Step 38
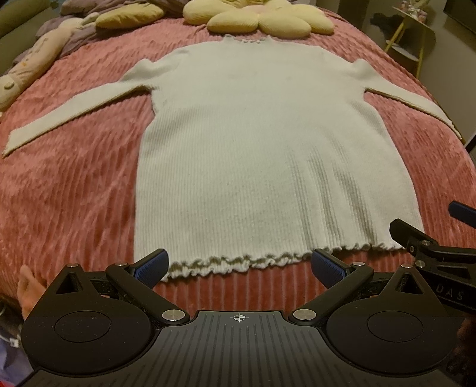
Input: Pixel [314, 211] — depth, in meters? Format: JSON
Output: {"estimate_m": 0.238}
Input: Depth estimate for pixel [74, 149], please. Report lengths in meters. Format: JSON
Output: {"estimate_m": 0.283}
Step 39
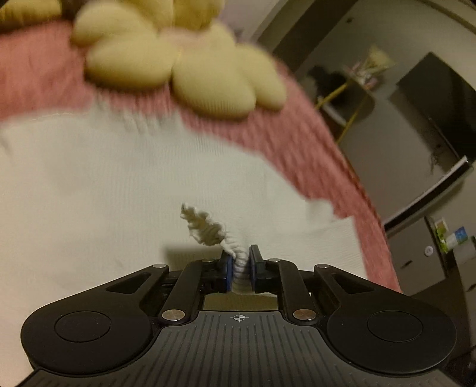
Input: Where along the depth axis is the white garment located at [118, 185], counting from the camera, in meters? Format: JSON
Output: {"estimate_m": 0.189}
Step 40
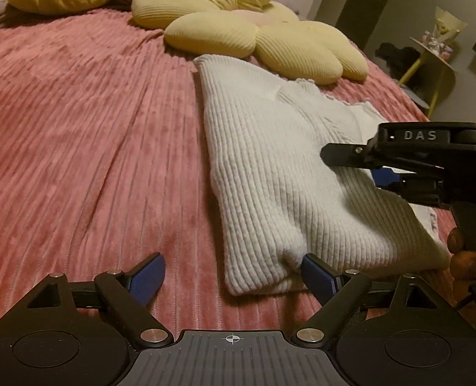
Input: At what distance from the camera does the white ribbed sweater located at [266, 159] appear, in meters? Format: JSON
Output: {"estimate_m": 0.167}
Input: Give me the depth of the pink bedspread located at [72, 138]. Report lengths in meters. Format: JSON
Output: {"estimate_m": 0.196}
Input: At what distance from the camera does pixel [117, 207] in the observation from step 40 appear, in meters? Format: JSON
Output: {"estimate_m": 0.163}
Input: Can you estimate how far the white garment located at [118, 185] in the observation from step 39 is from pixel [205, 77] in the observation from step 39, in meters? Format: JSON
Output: {"estimate_m": 0.218}
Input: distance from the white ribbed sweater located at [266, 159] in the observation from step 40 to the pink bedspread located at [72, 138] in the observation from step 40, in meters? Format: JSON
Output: {"estimate_m": 0.169}
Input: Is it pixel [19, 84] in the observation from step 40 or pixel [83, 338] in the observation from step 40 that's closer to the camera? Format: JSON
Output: {"estimate": "pixel [83, 338] in the observation from step 40"}
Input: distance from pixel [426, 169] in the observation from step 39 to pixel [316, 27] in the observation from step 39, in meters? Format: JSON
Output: {"estimate_m": 2.474}
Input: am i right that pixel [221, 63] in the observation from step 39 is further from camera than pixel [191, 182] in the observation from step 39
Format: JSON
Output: {"estimate": true}
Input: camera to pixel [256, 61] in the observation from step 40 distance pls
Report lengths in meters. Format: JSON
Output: {"estimate_m": 0.395}
